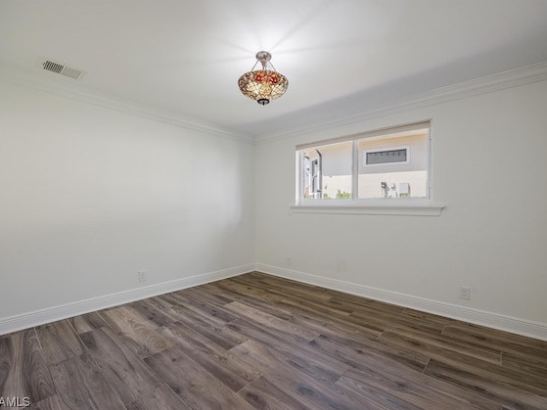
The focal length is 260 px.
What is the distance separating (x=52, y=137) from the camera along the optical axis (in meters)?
2.58

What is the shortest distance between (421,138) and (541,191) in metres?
1.17

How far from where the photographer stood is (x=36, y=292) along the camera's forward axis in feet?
8.17

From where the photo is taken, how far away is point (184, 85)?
264cm

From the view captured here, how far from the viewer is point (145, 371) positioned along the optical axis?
180cm

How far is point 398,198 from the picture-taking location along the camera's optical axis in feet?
10.1

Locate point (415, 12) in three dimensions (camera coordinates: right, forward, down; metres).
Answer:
(0.89, 1.64, -1.21)

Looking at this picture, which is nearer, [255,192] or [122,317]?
[122,317]

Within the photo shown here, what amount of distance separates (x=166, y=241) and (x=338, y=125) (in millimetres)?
2752

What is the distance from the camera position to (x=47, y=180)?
2545 mm

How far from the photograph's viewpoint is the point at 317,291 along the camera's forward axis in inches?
137

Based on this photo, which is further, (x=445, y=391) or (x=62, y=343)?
(x=62, y=343)

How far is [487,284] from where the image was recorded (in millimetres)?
2444

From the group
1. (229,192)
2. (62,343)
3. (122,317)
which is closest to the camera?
(62,343)

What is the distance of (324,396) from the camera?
1.56 meters

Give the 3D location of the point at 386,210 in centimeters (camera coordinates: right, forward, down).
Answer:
(133, 308, 7)

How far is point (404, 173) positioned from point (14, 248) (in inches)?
158

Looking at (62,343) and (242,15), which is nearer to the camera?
(242,15)

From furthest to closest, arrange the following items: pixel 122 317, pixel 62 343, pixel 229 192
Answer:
pixel 229 192, pixel 122 317, pixel 62 343

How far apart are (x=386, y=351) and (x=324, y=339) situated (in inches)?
19.2

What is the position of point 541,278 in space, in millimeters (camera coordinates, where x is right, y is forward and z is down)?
(2296, 2213, 628)

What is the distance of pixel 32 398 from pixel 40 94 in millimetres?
2530

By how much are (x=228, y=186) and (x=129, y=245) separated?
1.66 metres
